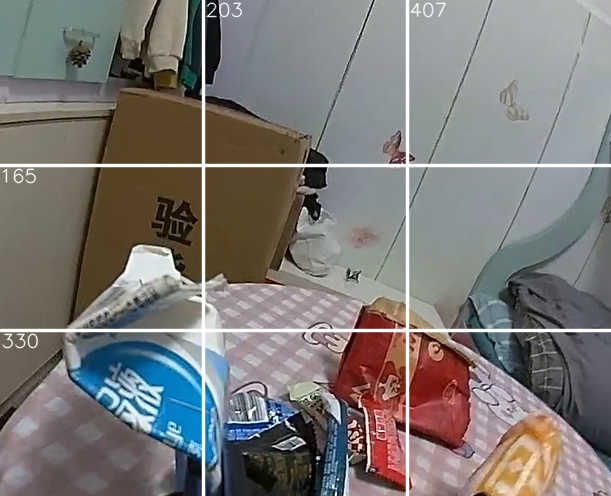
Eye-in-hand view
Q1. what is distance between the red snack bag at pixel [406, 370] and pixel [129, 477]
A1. Approx. 21.5 centimeters.

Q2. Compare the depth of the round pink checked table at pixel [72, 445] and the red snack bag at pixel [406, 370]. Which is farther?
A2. The red snack bag.

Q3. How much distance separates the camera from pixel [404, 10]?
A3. Approx. 151.9 centimeters.

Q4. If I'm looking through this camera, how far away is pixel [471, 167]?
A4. Approx. 165.3 centimeters.

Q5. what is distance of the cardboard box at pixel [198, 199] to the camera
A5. Approx. 102.1 centimeters.

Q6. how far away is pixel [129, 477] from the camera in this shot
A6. Approx. 18.4 centimeters.

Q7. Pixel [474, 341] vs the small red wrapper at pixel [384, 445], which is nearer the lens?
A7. The small red wrapper at pixel [384, 445].

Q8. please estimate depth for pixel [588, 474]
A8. Approx. 37.1 centimeters.

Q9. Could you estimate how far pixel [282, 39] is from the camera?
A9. Approx. 157.2 centimeters.

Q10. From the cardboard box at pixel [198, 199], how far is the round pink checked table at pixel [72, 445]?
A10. Approx. 86.8 centimeters.

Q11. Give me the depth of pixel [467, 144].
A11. Approx. 163.4 centimeters.

